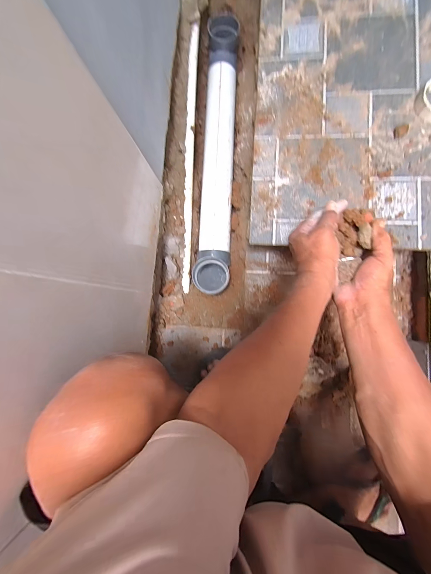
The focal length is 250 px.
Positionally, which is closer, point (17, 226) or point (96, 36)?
point (17, 226)

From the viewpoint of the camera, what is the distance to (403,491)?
28.2 cm

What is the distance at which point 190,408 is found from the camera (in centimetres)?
24.0

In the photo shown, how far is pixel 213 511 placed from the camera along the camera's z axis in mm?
156

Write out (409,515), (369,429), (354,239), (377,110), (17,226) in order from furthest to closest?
(377,110), (354,239), (369,429), (409,515), (17,226)

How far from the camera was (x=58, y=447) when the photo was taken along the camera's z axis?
20.4cm

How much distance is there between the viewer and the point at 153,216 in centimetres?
54.0

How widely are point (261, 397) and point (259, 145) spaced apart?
554mm

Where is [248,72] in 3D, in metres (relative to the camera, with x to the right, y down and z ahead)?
(0.099, -0.639, 0.746)

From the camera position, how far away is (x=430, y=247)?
52.0cm

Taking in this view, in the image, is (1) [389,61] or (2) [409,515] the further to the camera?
(1) [389,61]

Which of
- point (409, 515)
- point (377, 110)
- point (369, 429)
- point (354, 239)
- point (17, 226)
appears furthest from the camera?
point (377, 110)

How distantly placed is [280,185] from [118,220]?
0.368 meters

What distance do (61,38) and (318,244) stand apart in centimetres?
36.8

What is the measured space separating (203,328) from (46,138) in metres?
0.487

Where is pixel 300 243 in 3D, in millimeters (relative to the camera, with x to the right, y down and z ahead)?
(127, -64, 375)

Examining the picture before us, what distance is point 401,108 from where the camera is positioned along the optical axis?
1.823ft

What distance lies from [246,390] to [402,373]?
0.219m

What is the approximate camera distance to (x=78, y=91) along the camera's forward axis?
0.279 m

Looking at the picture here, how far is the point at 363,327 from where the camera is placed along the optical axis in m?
0.361

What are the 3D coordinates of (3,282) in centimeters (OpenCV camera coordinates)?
(-18.0, -0.3, 21.3)

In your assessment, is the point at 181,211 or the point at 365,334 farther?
the point at 181,211

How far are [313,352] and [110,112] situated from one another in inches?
22.95
